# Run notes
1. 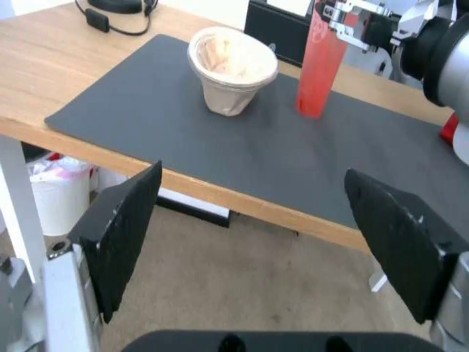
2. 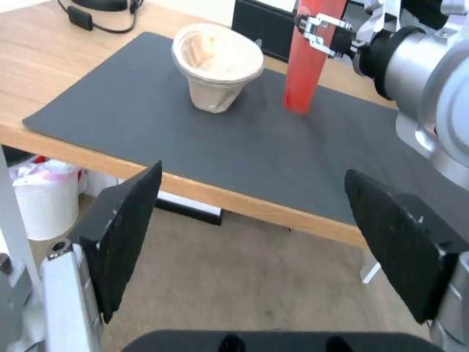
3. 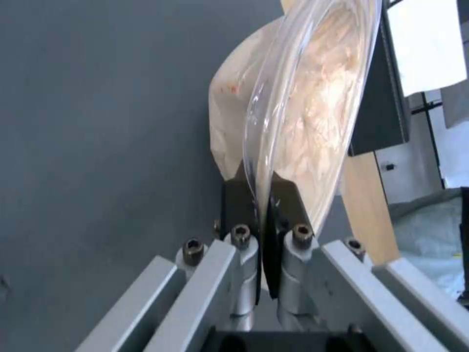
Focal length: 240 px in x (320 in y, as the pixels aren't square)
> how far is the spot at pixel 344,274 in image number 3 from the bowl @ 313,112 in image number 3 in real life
approx 125 mm
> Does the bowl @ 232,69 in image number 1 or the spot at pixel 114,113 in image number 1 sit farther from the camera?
The bowl @ 232,69 in image number 1 lies farther out.
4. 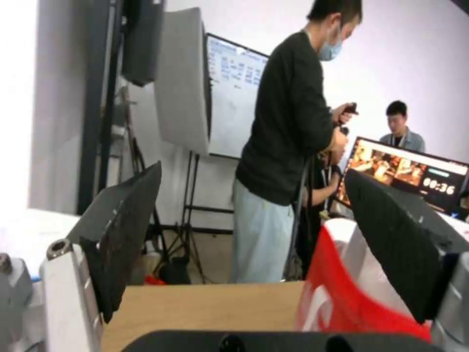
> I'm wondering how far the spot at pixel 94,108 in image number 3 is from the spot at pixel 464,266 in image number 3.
I get 1303 mm.
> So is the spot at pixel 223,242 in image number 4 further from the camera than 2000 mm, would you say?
yep
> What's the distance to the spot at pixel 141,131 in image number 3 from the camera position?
Somewhere near 144 mm.
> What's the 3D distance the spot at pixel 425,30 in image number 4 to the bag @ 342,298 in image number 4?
Roughly 4440 mm in a straight line.
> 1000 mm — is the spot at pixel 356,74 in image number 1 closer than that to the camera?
yep
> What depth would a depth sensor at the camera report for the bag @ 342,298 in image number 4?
Roughly 251 mm from the viewpoint.
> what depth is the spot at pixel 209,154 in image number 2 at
Roughly 336 mm from the viewpoint.
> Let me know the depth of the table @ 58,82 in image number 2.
That's 365 mm.
